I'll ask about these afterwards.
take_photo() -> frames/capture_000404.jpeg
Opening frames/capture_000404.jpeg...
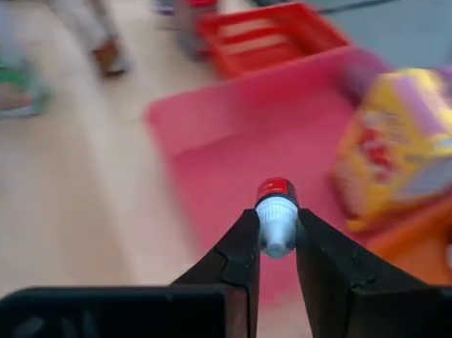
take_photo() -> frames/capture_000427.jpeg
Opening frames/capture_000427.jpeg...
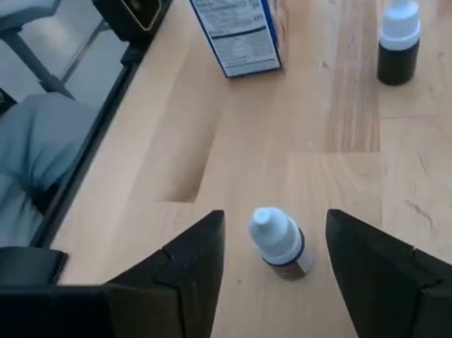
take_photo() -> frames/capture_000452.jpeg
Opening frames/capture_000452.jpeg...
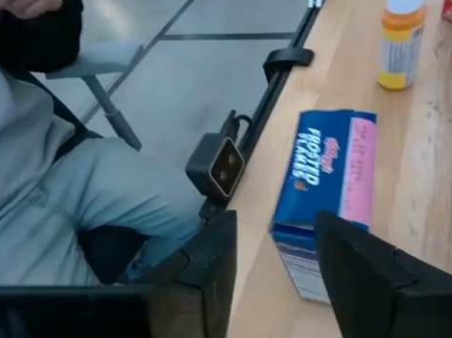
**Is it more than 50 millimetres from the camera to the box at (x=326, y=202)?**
yes

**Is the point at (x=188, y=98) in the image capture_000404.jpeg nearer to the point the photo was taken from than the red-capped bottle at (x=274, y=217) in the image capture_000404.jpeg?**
no

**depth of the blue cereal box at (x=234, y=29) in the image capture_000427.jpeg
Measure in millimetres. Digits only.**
178

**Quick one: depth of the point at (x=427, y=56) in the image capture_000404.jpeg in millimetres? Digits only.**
1941

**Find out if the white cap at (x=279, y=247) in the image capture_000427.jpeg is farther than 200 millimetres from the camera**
no

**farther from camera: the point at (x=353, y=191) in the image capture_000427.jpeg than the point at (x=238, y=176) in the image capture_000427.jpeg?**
no

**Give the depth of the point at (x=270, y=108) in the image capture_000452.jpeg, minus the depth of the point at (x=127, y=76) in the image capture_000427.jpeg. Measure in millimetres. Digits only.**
83

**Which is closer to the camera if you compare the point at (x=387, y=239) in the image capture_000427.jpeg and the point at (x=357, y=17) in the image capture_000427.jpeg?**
point at (x=387, y=239) in the image capture_000427.jpeg

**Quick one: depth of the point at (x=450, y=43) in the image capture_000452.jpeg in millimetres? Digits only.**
323

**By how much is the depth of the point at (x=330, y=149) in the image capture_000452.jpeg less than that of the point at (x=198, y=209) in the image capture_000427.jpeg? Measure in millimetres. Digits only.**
34

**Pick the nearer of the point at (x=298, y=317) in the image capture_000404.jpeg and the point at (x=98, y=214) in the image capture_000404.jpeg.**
point at (x=298, y=317) in the image capture_000404.jpeg

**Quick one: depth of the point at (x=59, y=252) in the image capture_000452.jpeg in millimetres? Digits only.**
621

